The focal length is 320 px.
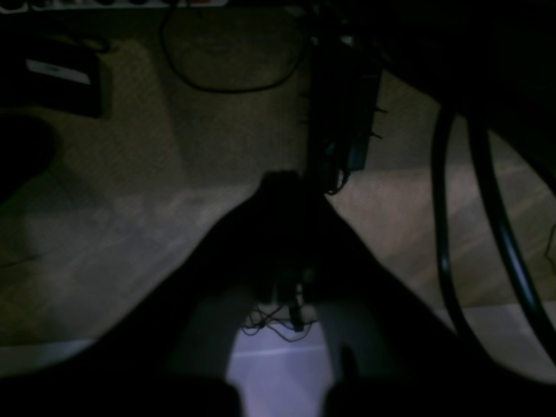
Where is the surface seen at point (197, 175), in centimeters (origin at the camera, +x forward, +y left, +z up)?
(51.9, 13.2, 5.3)

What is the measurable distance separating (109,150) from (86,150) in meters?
0.03

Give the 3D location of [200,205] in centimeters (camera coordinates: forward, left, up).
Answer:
(55.5, 13.5, 0.5)

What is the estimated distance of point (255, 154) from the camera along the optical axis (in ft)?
1.64

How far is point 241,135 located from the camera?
18.86 inches

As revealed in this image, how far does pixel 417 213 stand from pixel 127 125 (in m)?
0.56

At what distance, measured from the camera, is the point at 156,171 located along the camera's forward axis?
1.671 feet

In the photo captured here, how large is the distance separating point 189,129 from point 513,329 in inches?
40.15

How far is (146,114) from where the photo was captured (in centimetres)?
45.3

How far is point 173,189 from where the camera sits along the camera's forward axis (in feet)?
1.75

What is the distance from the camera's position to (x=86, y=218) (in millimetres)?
562

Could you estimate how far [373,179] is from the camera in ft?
1.93

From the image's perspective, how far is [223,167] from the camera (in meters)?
0.51

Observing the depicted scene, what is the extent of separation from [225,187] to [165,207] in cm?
11.4

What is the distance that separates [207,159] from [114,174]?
154 mm

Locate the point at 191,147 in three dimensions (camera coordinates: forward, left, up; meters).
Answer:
(0.487, 0.133, 0.094)

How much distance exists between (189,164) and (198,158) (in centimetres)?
1.8

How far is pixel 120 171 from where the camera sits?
1.662 ft
